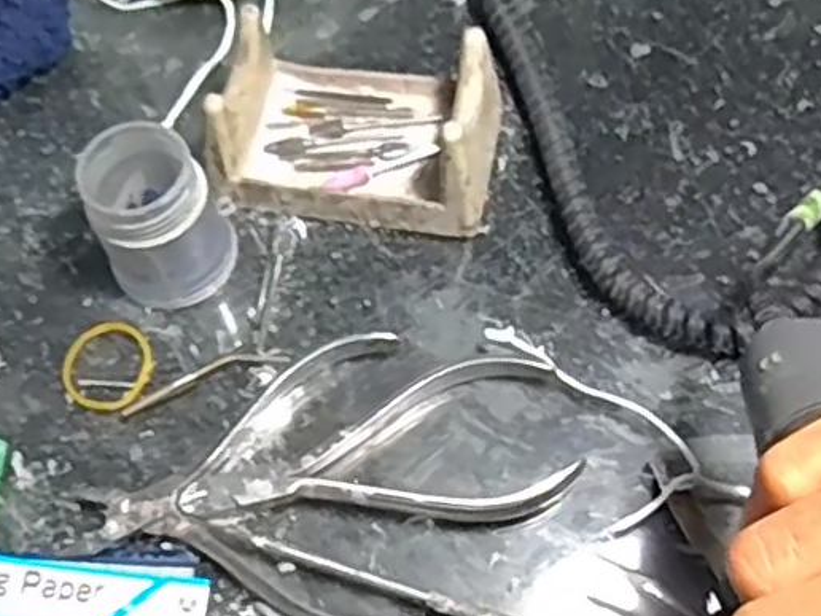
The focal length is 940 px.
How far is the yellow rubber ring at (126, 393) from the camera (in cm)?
32.3
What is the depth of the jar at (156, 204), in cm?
31.9
